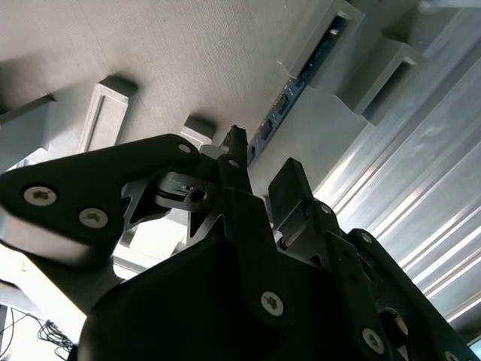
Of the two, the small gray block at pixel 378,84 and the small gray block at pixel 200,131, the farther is the small gray block at pixel 200,131.
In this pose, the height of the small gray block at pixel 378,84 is 27 mm.
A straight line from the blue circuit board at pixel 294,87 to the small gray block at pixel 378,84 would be 37 mm long.
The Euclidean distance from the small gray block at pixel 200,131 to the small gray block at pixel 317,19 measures 77 mm.
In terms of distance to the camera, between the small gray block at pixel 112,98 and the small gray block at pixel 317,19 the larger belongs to the small gray block at pixel 112,98.
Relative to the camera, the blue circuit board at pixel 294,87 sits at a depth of 140 mm.
